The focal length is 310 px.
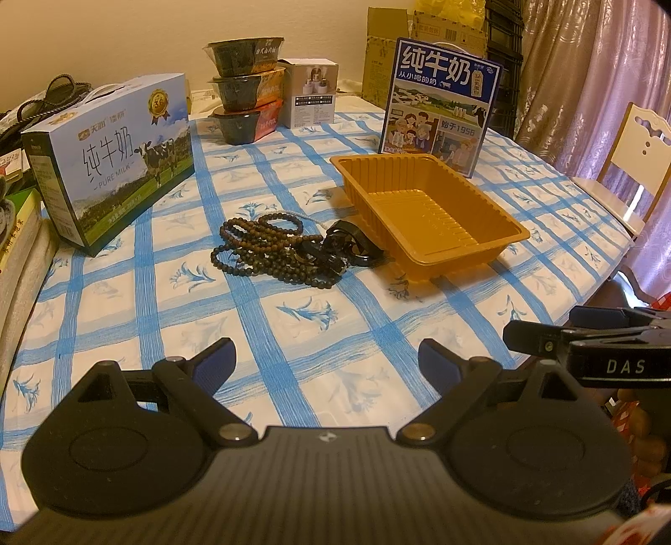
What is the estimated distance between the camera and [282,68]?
663 millimetres

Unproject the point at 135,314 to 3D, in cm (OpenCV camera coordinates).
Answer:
(-21.7, 5.5, 30.3)

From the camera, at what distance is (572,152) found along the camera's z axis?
1.284 meters

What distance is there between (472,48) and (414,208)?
895mm

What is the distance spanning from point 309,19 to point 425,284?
1.285 metres

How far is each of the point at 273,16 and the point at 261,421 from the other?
1382 mm

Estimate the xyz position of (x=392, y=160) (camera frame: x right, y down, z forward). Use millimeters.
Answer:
(113, -183, 513)

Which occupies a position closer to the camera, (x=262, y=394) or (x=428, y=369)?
(x=428, y=369)

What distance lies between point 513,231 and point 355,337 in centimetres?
28.0

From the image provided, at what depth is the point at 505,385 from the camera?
0.078m

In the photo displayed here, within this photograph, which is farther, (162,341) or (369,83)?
(369,83)

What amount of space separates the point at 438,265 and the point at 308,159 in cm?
38.0

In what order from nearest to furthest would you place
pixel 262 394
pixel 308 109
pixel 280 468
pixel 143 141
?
pixel 280 468
pixel 262 394
pixel 143 141
pixel 308 109

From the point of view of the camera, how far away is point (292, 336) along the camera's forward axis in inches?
11.98

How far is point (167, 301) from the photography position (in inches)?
12.67

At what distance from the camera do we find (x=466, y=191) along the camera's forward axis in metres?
0.465

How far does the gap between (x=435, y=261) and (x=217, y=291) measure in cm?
24.1

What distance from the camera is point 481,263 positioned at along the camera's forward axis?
1.314ft

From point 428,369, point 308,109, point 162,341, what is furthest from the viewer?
point 308,109

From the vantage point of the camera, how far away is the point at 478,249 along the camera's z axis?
0.333 meters

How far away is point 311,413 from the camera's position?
24.8 centimetres

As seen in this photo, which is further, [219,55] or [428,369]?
[219,55]

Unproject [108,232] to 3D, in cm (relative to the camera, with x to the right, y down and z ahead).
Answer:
(-32.5, -4.9, 38.1)
